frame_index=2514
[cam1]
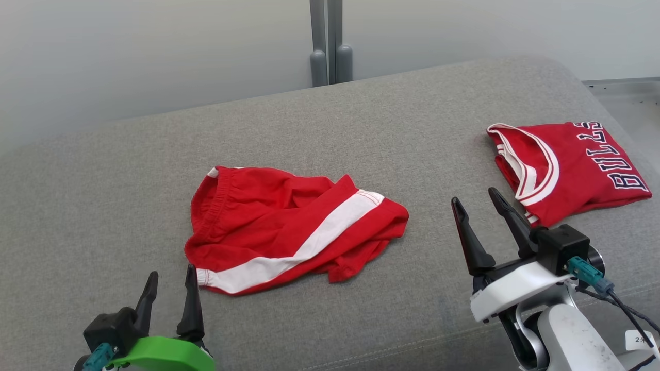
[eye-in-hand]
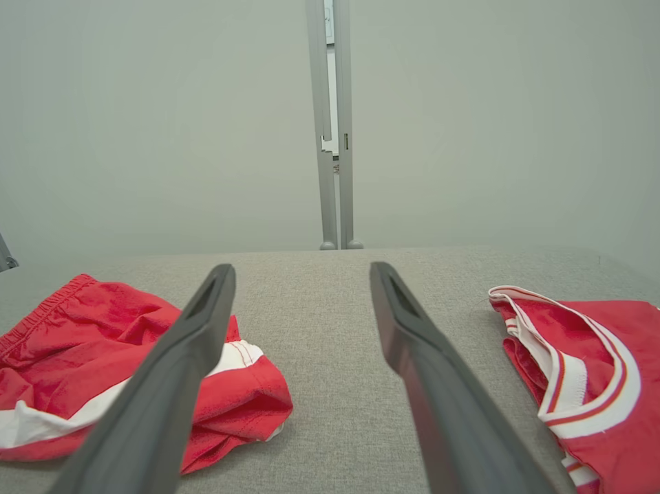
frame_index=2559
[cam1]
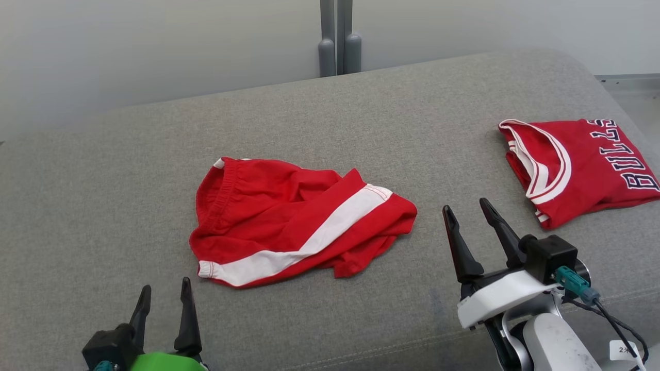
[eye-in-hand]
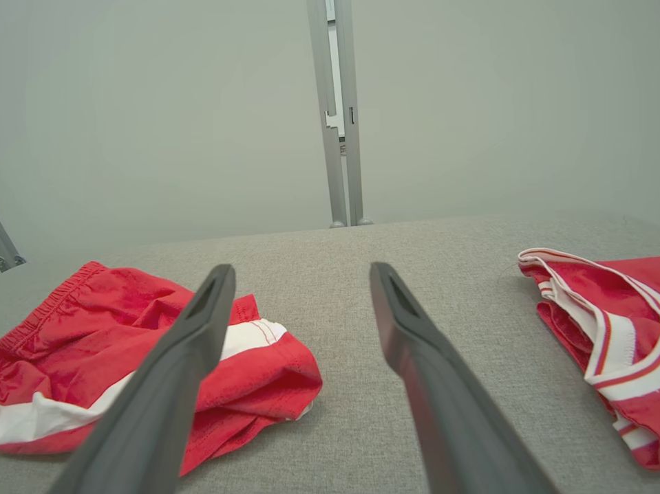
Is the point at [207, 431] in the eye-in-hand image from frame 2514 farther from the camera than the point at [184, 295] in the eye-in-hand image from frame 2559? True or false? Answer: False
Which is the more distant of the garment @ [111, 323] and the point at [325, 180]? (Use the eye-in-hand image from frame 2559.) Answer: The point at [325, 180]
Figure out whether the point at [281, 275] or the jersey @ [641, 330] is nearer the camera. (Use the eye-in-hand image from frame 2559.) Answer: The jersey @ [641, 330]
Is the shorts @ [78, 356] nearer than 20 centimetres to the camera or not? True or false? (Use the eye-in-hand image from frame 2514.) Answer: False
